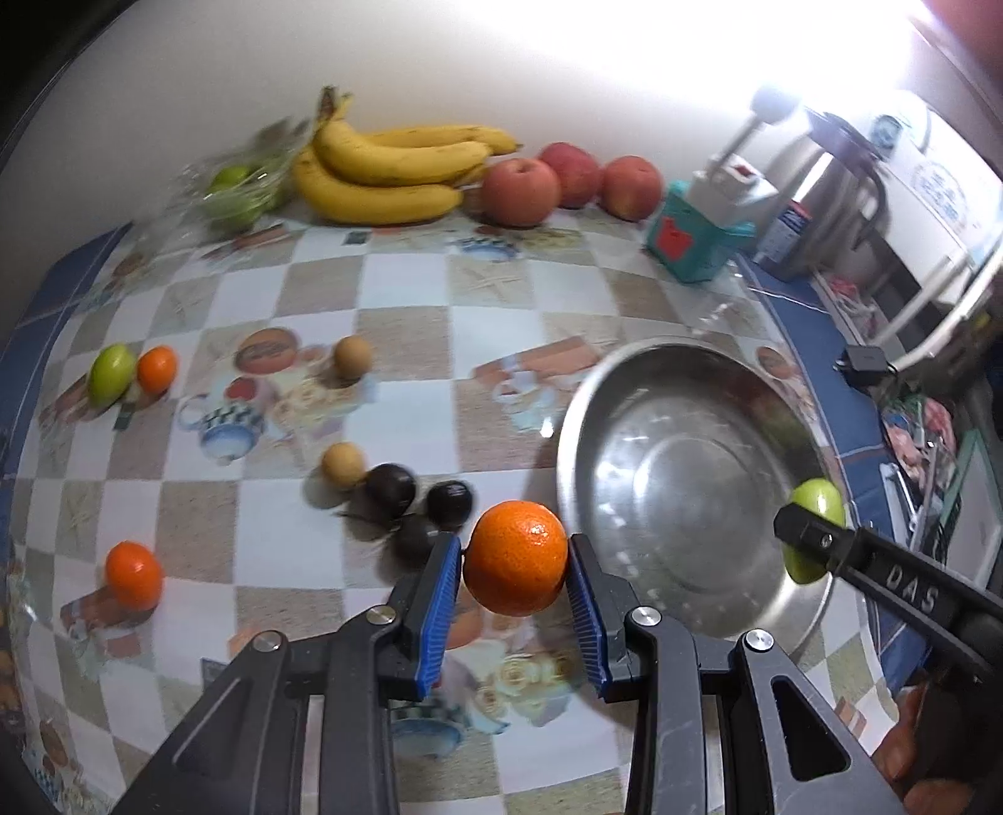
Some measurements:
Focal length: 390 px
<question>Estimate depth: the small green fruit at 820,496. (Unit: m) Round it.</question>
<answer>0.13</answer>
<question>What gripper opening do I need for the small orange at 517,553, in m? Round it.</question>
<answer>0.03</answer>
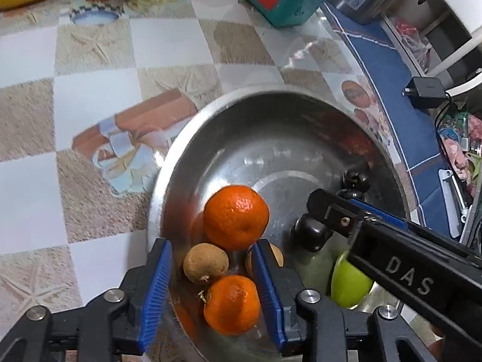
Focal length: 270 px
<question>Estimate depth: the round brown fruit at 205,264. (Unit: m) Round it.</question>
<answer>0.14</answer>
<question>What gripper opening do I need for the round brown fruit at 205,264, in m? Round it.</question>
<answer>0.03</answer>
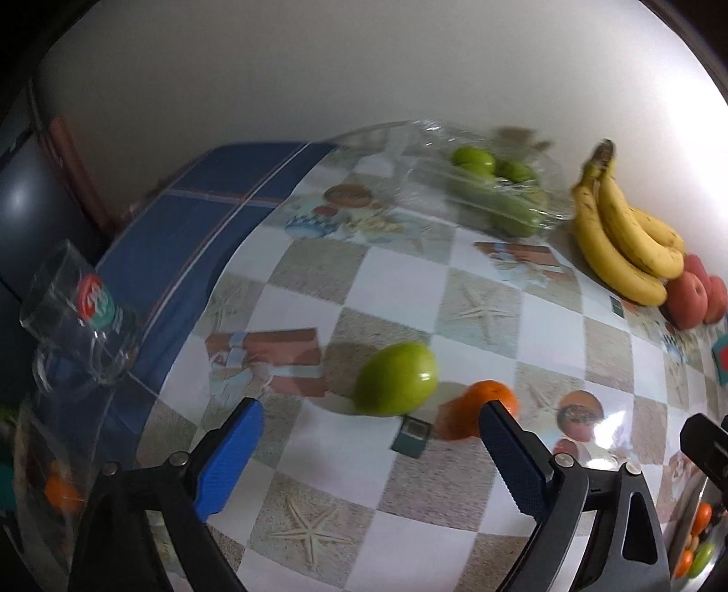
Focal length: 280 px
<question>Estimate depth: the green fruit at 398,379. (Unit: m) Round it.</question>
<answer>0.15</answer>
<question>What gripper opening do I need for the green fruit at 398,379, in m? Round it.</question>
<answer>0.05</answer>
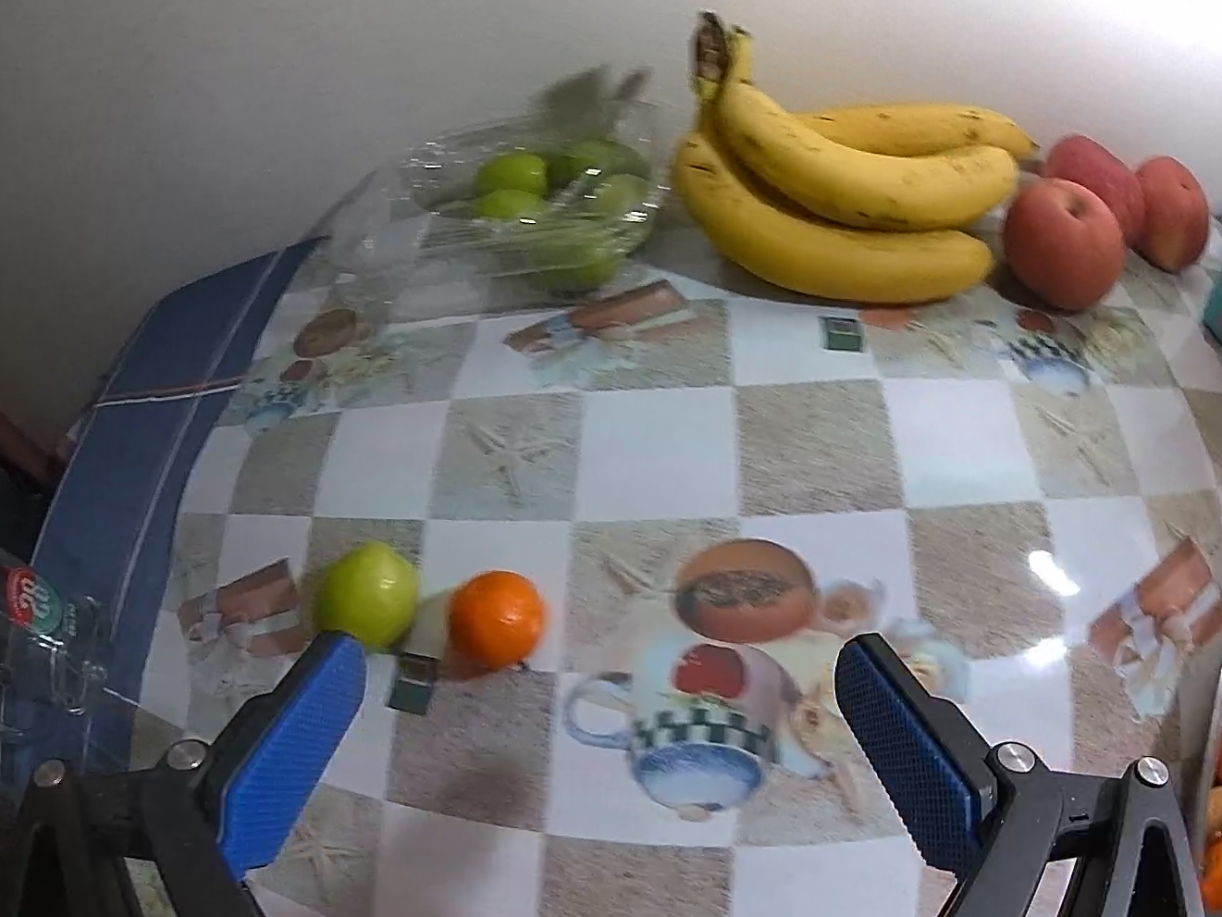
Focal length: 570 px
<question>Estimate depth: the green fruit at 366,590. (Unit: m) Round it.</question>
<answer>0.20</answer>
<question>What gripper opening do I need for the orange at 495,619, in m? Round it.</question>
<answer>0.03</answer>
